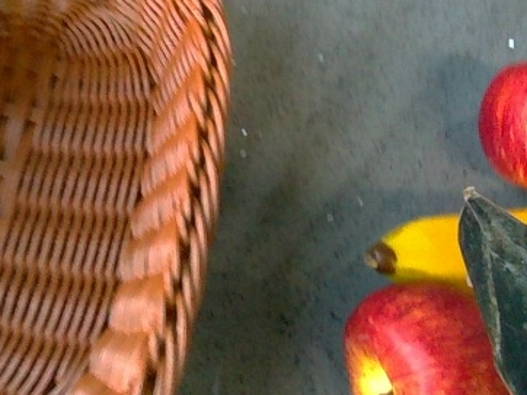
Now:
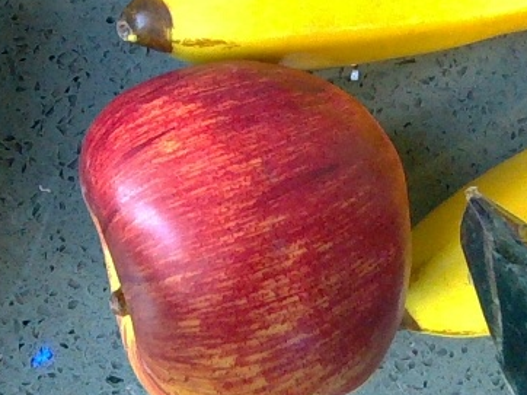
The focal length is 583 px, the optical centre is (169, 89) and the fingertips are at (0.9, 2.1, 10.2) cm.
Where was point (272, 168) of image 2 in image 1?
[468, 327]
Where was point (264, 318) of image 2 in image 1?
out of view
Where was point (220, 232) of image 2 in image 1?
[449, 353]
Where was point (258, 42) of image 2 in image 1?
[439, 272]
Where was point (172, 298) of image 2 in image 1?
[429, 382]
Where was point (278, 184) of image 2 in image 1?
[472, 335]
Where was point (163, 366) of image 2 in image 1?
out of view
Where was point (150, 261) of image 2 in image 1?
[415, 366]
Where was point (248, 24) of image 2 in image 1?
[433, 262]
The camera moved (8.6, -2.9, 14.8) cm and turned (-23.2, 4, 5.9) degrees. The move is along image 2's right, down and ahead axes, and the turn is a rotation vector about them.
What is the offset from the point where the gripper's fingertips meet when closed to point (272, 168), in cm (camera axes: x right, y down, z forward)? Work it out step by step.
Match in image 1: (468, 327)
Lens distortion: small
Without the rotation = (468, 327) rotated by (23.2, -4, -5.9) degrees = (410, 50)
Parallax in x = 410 - 272 = 138 px
Pixels from centre = 410 - 169 = 241 px
Depth = (focal length · move right - pixels from centre · move ahead) / parallax = (583 · 8.6 - 241 · 14.8) / 138 = (5013.8 - 3566.8) / 138 = 1447 / 138 = 10.5 cm
Right of the camera = (x - centre x) · depth / focal length = (272 - 169) · 10.5 / 583 = 1.9 cm
Down from the camera = (y - centre y) · depth / focal length = (168 - 89) · 10.5 / 583 = 1.4 cm
From the fingertips = (right, down, depth) - fingertips = (1.9, 1.4, 10.5) - (0.9, 2.1, 10.2) = (1.0, -0.7, 0.3) cm
Would the fingertips close on that exact spot? maybe
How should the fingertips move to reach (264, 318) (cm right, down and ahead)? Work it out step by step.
Match in image 1: out of view, so can't triangulate
Depth ≈ 9.3 cm
Right of the camera = (x - centre x) · depth / focal length = (264 - 169) · 9.3 / 583 = 1.5 cm
Down from the camera = (y - centre y) · depth / focal length = (318 - 89) · 9.3 / 583 = 3.7 cm
From the fingertips = (right, down, depth) - fingertips = (1.5, 3.7, 9.3) - (0.9, 2.1, 10.2) = (0.6, 1.6, -0.9) cm
Would the fingertips close on that exact spot? yes
